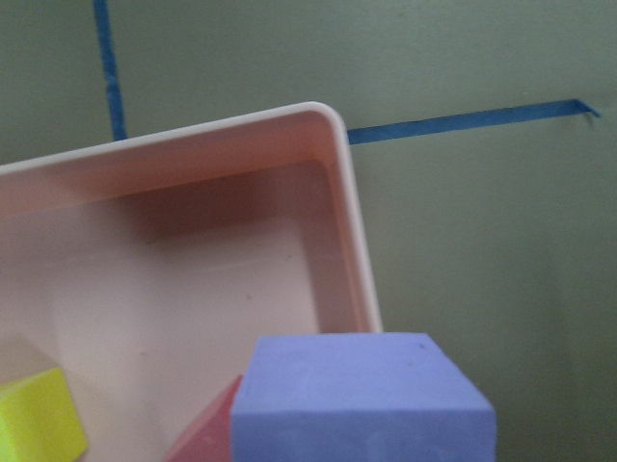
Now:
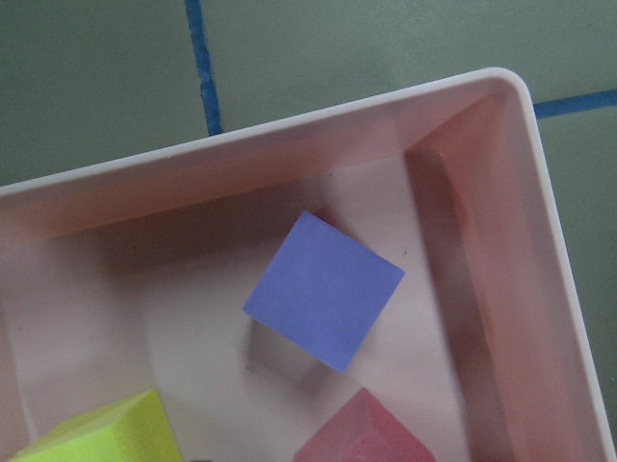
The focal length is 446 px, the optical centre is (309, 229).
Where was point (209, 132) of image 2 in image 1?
[113, 133]
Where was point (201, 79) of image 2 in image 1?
[107, 82]
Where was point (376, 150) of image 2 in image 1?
[254, 160]
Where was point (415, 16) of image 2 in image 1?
[308, 28]
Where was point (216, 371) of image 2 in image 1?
[114, 353]
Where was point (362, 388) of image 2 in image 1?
[239, 374]
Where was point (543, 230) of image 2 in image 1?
[354, 252]
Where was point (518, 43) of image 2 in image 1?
[406, 58]
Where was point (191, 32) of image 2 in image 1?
[98, 37]
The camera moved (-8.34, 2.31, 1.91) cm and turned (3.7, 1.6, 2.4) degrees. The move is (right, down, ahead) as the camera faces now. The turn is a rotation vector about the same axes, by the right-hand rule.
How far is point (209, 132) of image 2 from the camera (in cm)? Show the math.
Match in image 1: (113, 133)
Lens distortion: small
With the camera's turn undone = (113, 133) rotated by (-3.7, -1.6, -2.4) degrees = (97, 170)
Shift in x = 97 - 209 = -112 px
Pixels from centre = 97 - 309 = -212 px
Depth = (focal length * move right - pixels from centre * move ahead) / shift = (446 * (-8.34) - (-212) * 1.91) / (-112) = (-3719.64 - (-404.92)) / (-112) = -3314.72 / (-112) = 29.6 cm
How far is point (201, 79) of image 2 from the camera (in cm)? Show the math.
Match in image 1: (107, 82)
Lens distortion: small
With the camera's turn undone = (107, 82) rotated by (-3.7, -1.6, -2.4) degrees = (90, 120)
Shift in x = 90 - 201 = -111 px
Pixels from centre = 90 - 309 = -219 px
Depth = (focal length * move right - pixels from centre * move ahead) / shift = (446 * (-8.34) - (-219) * 1.91) / (-111) = (-3719.64 - (-418.29)) / (-111) = -3301.35 / (-111) = 29.7 cm
